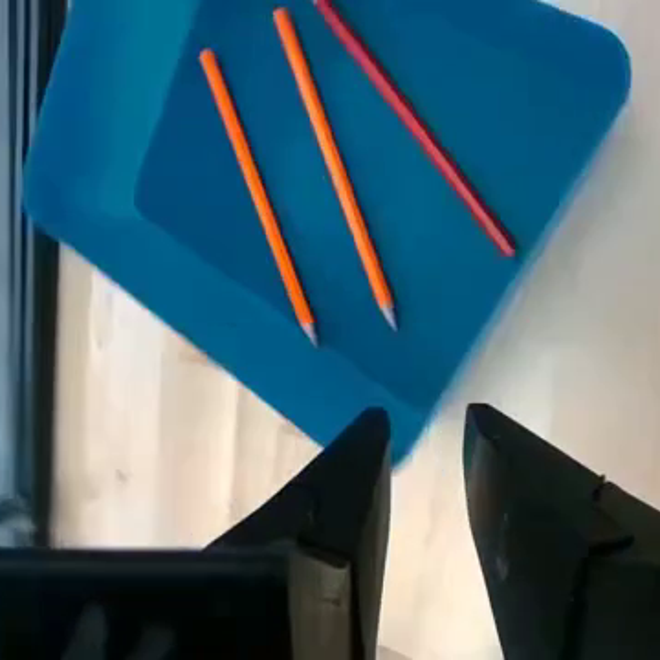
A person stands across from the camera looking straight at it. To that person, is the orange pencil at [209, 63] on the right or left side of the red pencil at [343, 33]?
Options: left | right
right
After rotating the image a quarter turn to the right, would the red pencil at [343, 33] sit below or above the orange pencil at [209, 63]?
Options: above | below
below
